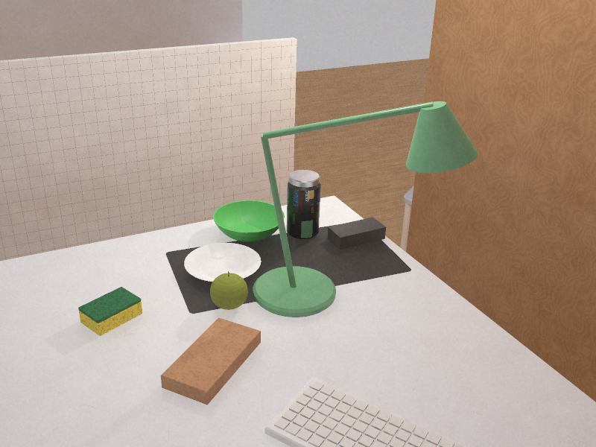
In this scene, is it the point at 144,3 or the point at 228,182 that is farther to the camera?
the point at 144,3

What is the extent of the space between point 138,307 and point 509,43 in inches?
36.21

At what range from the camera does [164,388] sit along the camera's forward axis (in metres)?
0.992

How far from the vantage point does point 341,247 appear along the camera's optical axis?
138.6 centimetres

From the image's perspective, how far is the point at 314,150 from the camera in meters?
4.377

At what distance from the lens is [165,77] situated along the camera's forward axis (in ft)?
5.135

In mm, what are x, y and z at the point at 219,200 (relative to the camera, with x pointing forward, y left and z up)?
(1780, 217, 65)

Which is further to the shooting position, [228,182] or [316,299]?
[228,182]

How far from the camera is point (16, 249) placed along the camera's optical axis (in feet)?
5.184

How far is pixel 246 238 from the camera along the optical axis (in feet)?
4.480

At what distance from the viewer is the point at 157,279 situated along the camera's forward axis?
49.89 inches

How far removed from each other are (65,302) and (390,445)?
2.138ft

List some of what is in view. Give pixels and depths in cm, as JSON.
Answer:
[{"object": "sponge", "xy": [110, 311], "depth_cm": 111.3}, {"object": "plate", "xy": [222, 261], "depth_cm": 132.4}]

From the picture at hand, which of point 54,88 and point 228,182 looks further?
point 228,182

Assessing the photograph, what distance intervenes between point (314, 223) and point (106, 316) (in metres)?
0.504

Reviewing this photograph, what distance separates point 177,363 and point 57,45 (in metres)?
4.035

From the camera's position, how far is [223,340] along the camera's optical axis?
1059mm

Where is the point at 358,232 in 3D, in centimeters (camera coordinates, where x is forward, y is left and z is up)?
(139.7, -13.1, -1.9)
